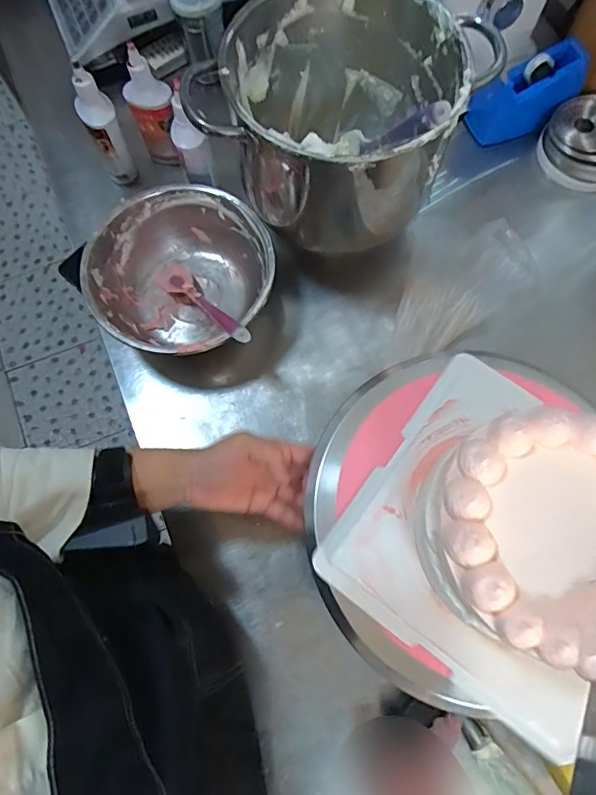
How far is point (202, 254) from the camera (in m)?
0.53
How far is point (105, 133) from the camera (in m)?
0.59
